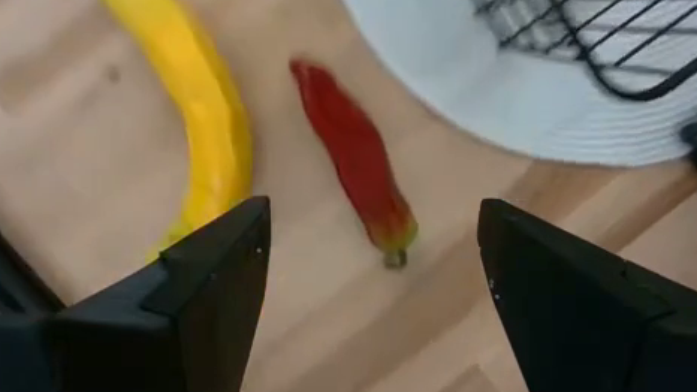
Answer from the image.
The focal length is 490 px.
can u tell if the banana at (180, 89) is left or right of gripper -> left
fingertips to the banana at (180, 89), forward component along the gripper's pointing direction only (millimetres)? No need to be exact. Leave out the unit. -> 162
